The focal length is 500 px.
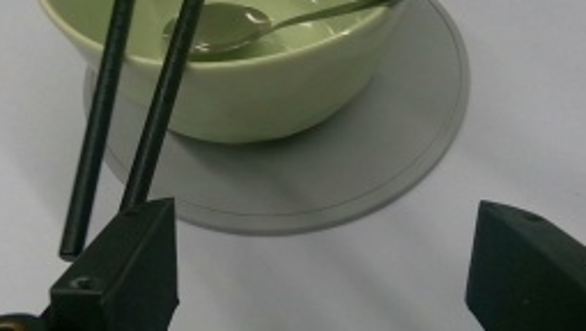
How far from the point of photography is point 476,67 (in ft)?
0.71

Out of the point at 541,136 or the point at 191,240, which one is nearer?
the point at 191,240

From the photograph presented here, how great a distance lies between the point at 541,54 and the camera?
0.724 ft

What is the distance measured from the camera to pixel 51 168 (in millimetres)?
192

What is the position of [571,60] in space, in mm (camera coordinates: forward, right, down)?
(218, 118, -44)

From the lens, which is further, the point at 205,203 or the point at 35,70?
the point at 35,70

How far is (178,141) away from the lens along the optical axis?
192 mm

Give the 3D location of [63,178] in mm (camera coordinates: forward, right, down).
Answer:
(190, -89, 5)

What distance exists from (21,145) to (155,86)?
9.9 centimetres

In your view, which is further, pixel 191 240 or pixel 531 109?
pixel 531 109

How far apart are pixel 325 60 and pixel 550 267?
0.08 metres

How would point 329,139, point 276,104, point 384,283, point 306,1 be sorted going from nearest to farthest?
point 276,104 → point 384,283 → point 329,139 → point 306,1

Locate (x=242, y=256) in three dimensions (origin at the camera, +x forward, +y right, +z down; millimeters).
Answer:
(171, -18, 32)

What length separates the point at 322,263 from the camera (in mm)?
170

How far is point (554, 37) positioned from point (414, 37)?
62 millimetres

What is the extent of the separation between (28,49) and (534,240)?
0.747 feet

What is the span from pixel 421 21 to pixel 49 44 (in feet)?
0.56

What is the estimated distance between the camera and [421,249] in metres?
0.17

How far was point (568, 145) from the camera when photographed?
0.637 feet

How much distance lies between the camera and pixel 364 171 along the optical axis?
0.603 ft

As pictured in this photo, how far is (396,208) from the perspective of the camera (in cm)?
18.1

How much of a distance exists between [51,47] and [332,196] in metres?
0.15

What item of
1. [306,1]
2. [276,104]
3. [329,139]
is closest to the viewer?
[276,104]
